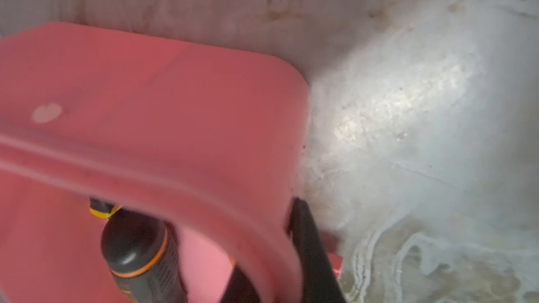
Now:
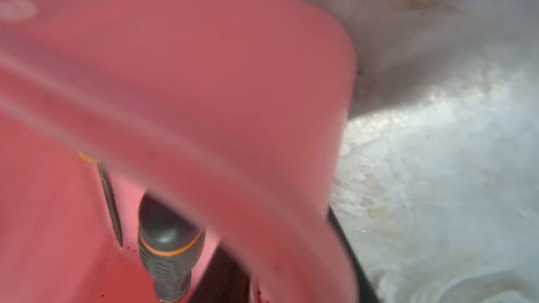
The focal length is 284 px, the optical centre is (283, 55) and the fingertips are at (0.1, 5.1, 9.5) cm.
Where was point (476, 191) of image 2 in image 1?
[363, 152]
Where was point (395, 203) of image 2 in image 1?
[313, 177]
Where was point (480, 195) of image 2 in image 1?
[366, 155]
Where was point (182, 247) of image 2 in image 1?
[147, 263]
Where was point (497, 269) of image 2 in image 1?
[401, 216]
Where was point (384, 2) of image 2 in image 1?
[254, 17]
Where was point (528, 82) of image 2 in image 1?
[364, 59]
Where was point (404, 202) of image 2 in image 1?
[319, 174]
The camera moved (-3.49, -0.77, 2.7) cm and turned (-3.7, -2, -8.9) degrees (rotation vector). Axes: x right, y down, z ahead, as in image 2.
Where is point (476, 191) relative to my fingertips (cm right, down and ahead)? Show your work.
Same point in image 1: (363, 152)
Lens distortion: small
With the camera's turn undone = (363, 152) rotated by (3.7, 2, 8.9) degrees = (358, 145)
Shift in x = 358 - 476 = -118 px
Pixels from centre = 358 - 283 = 75 px
Depth = (focal length * move right - pixels from centre * move ahead) / shift = (284 * (-3.49) - 75 * 2.7) / (-118) = (-991.16 - 202.5) / (-118) = -1193.66 / (-118) = 10.1 cm
Right of the camera: about 6.9 cm
Down from the camera: about 4.5 cm
Offset = (right, down, depth) - fingertips = (6.9, 4.5, 10.1) - (0.1, 5.1, 9.5) = (6.8, -0.6, 0.6) cm
Is that point where the fingertips would close? no
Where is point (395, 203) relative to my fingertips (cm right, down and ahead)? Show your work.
Same point in image 1: (313, 177)
Lens distortion: small
With the camera's turn undone = (313, 177) rotated by (3.7, 2, 8.9) degrees = (305, 160)
Shift in x = 305 - 395 = -90 px
Pixels from centre = 305 - 283 = 22 px
Depth = (focal length * move right - pixels from centre * move ahead) / shift = (284 * (-3.49) - 22 * 2.7) / (-90) = (-991.16 - 59.4) / (-90) = -1050.56 / (-90) = 11.7 cm
Right of the camera: about 4.7 cm
Down from the camera: about 5.7 cm
Offset = (right, down, depth) - fingertips = (4.7, 5.7, 11.7) - (0.1, 5.1, 9.5) = (4.6, 0.6, 2.2) cm
Is that point where the fingertips would close? no
